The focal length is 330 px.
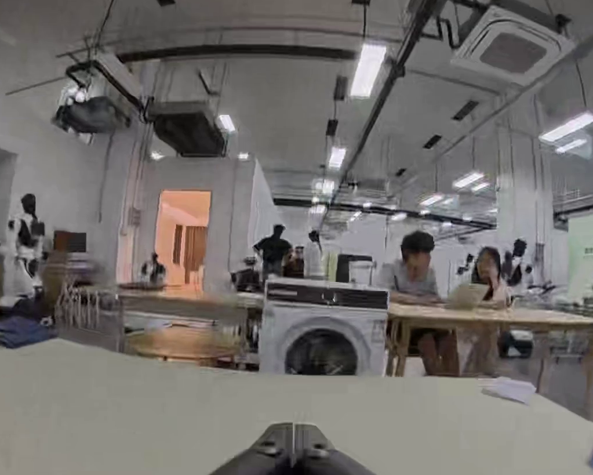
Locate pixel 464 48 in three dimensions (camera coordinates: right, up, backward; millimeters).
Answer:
(1717, 2015, -2818)

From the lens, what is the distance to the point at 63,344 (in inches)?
37.24

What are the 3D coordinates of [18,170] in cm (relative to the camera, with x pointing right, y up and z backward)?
(-418.8, 118.7, -381.7)

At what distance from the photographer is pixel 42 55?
3869 mm

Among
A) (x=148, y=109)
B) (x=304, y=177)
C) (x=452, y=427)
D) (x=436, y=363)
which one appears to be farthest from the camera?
(x=304, y=177)

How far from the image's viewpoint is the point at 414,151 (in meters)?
7.89

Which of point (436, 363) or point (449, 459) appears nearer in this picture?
point (449, 459)

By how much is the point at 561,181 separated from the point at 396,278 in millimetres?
7768

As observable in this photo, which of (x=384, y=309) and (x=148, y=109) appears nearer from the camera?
(x=384, y=309)

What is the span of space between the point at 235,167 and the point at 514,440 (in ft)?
21.83

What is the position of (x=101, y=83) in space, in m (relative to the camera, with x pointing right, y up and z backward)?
(-3.423, 2.863, -4.890)

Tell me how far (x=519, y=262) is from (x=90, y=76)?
712.2 centimetres

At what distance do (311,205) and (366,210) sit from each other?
131.5 centimetres

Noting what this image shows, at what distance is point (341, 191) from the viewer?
25.858ft

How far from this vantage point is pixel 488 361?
6.520 ft

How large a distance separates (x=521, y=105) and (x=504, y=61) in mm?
4300

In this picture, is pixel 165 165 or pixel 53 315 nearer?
pixel 53 315

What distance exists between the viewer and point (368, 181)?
7.86 meters

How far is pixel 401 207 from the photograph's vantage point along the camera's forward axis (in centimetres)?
776.7

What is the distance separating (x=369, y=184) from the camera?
784.3cm

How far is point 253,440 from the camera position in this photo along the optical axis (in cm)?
53.5

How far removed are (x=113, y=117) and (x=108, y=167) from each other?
42.64 inches

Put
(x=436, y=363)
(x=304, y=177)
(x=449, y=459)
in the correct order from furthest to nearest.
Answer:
(x=304, y=177), (x=436, y=363), (x=449, y=459)
